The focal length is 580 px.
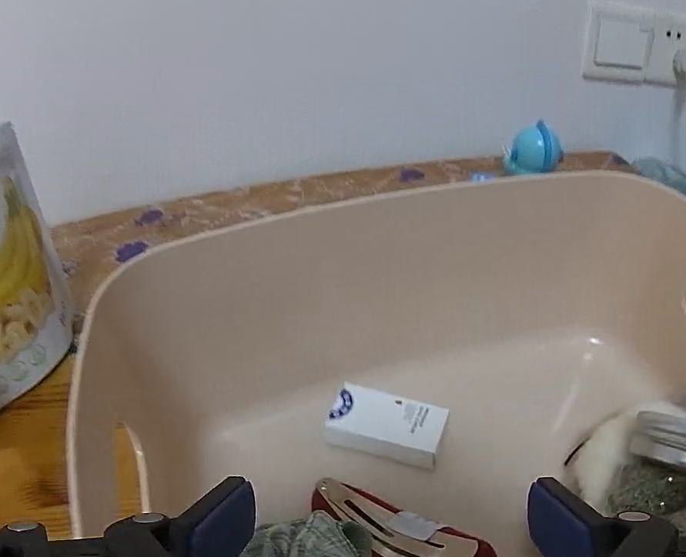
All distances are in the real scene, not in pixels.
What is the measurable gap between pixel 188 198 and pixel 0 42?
241 millimetres

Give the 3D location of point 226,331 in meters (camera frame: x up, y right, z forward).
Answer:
(-0.025, -0.057, 0.275)

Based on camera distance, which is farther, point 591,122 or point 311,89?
point 591,122

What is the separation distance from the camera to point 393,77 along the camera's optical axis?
1.715 feet

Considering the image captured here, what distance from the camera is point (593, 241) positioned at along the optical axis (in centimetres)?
30.9

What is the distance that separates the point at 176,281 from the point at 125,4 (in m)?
0.315

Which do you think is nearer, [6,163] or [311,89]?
[6,163]

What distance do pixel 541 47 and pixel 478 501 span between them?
46.3 centimetres

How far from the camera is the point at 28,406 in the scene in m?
0.328

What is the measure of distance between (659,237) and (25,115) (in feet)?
1.671

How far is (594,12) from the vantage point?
0.515 meters

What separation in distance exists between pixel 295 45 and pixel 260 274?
11.83 inches

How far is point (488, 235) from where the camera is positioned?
29.4 cm

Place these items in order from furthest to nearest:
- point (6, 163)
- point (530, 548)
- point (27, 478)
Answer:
point (6, 163), point (27, 478), point (530, 548)

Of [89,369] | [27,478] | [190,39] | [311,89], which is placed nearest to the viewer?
[89,369]

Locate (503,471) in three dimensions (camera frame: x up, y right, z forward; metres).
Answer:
(-0.099, 0.082, 0.274)

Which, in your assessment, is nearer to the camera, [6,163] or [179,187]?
[6,163]

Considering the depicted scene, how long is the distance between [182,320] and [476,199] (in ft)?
0.505

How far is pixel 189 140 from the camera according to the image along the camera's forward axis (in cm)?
51.2

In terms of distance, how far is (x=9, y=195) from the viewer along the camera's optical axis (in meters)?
0.324

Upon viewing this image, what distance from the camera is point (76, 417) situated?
0.546 feet

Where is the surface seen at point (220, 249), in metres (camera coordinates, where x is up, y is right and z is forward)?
(0.013, -0.055, 0.253)

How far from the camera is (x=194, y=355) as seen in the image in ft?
0.901
